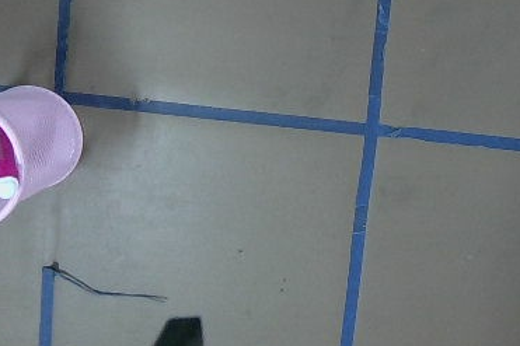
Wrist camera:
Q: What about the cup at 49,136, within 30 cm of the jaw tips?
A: no
